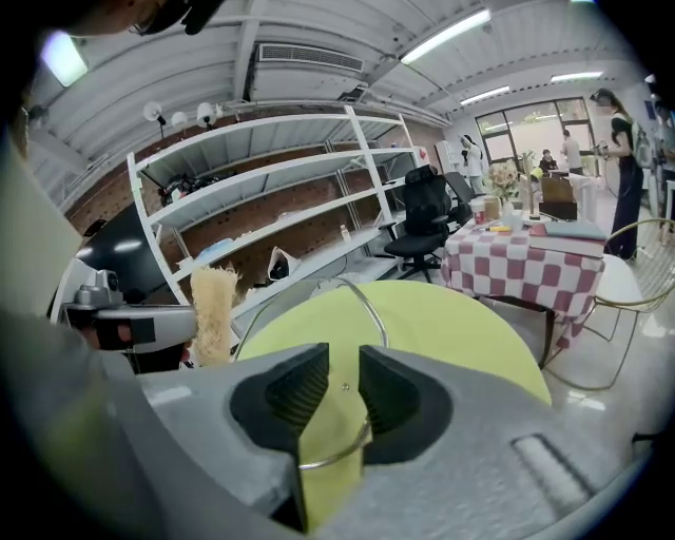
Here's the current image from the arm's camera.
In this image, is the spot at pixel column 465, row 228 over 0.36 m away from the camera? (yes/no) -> Yes.
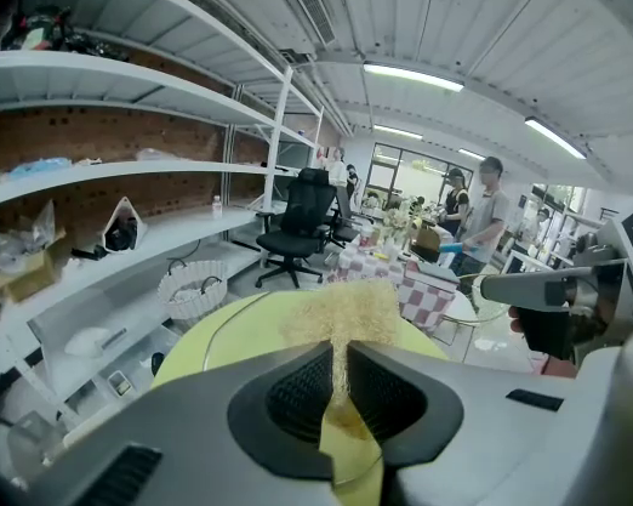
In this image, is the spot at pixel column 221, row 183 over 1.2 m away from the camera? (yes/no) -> Yes.
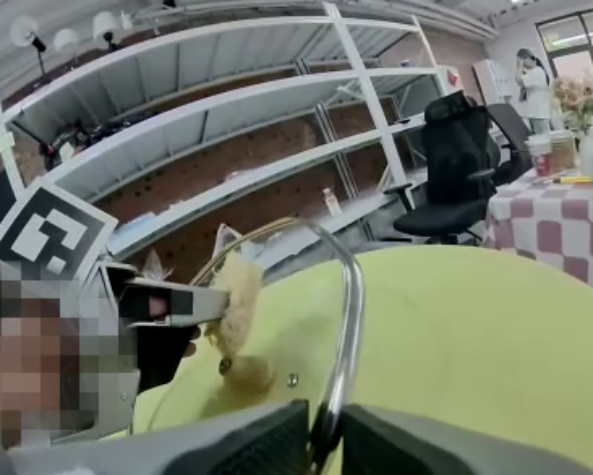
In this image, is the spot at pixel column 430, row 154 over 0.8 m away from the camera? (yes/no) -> Yes.
